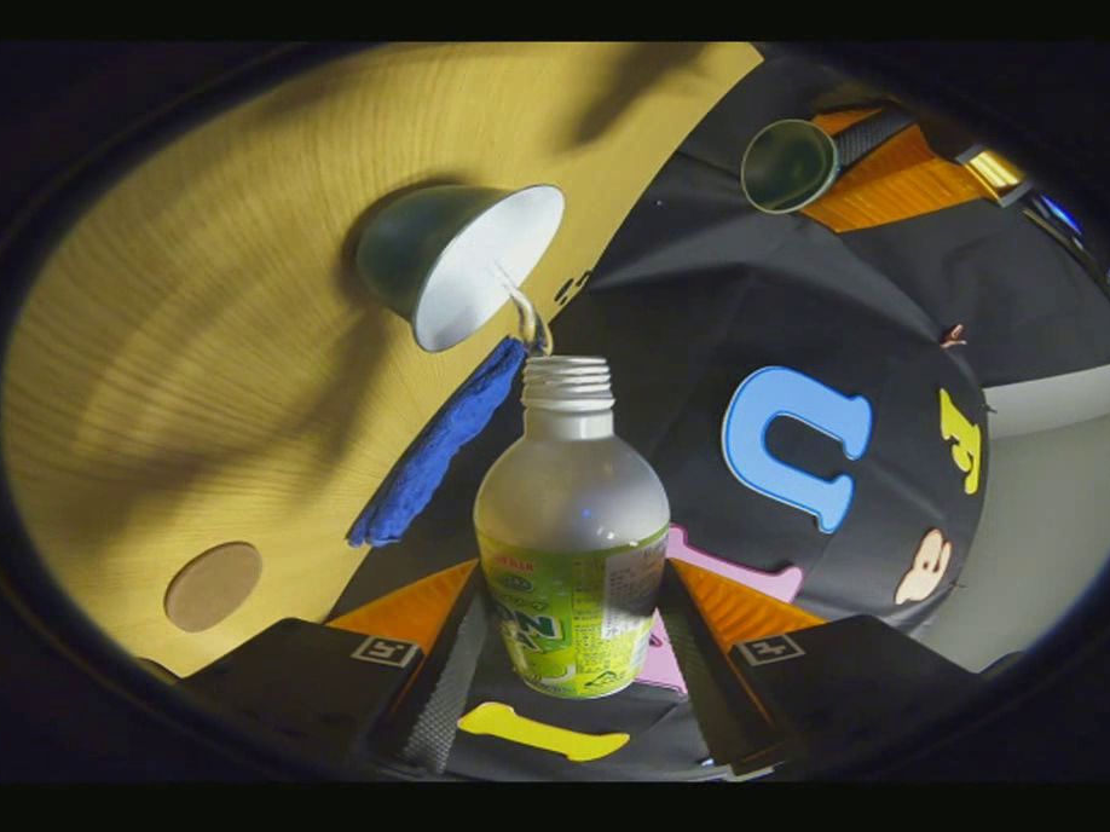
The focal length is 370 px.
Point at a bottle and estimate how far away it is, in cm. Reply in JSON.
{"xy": [568, 501], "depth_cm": 10.1}
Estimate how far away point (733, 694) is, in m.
0.05
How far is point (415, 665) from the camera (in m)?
0.06
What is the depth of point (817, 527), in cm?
52.8
